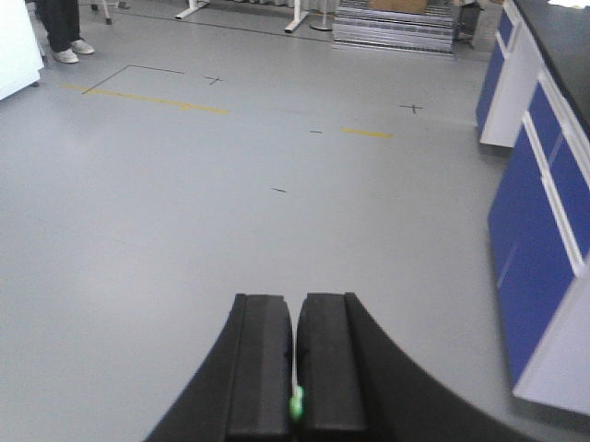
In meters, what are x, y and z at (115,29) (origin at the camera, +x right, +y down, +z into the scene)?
(-1.484, -1.464, 3.789)

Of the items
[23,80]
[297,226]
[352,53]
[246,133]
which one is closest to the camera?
[297,226]

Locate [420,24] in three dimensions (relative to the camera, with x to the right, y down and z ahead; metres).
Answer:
(1.040, -1.499, 3.780)

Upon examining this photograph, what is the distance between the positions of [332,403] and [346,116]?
8.675ft

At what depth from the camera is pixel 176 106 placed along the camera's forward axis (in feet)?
8.723

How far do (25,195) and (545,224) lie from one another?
74.89 inches

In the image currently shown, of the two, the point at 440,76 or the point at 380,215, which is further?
the point at 440,76

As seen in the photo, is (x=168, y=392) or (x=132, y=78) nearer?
(x=168, y=392)

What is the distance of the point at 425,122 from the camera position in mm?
2639

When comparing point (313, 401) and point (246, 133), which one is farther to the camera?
point (246, 133)

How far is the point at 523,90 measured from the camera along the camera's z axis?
2.087m

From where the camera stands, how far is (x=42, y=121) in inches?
95.66

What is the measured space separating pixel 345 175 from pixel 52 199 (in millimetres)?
1266

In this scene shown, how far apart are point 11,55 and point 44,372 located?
79.32 inches

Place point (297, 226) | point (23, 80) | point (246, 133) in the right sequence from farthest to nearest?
point (23, 80) → point (246, 133) → point (297, 226)

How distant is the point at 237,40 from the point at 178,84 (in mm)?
983

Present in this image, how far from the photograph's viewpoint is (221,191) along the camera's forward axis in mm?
1977

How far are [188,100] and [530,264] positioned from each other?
211.7cm

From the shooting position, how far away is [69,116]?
2482 mm

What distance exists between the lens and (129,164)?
2.126m

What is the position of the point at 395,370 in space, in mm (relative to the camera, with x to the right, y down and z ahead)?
(19, 32, 89)

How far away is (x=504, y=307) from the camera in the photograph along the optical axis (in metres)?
1.369

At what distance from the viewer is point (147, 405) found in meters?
1.189
